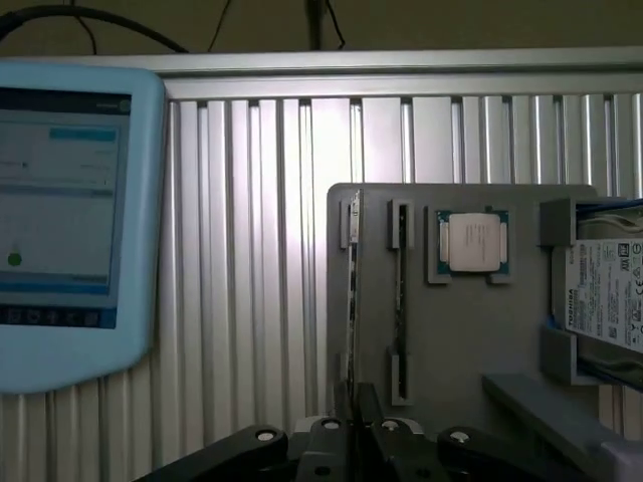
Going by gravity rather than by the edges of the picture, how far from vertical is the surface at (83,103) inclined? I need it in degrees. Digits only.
89
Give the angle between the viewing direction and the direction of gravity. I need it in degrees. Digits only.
2
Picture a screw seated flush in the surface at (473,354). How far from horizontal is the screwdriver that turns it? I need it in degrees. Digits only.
90
